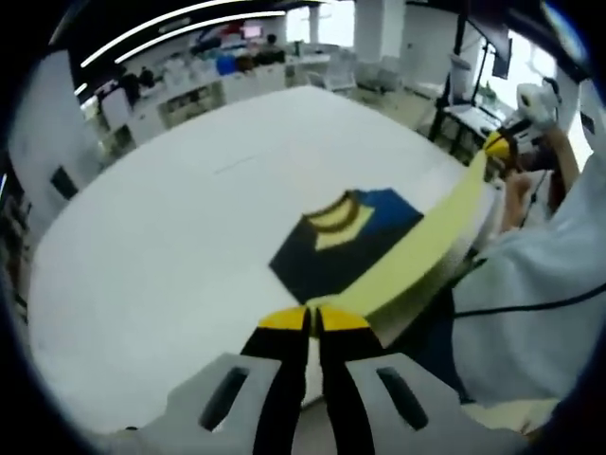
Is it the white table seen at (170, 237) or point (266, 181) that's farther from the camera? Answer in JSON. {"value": "point (266, 181)"}
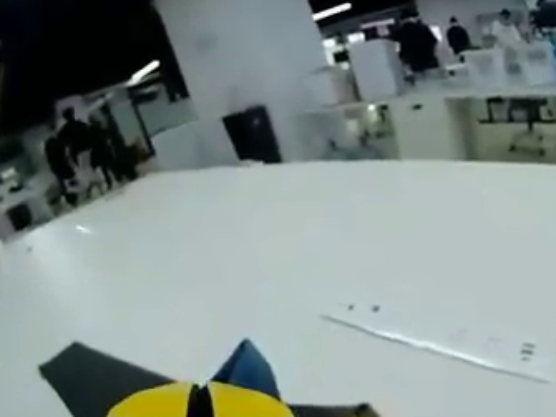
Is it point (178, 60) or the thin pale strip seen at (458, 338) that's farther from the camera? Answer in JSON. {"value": "point (178, 60)"}
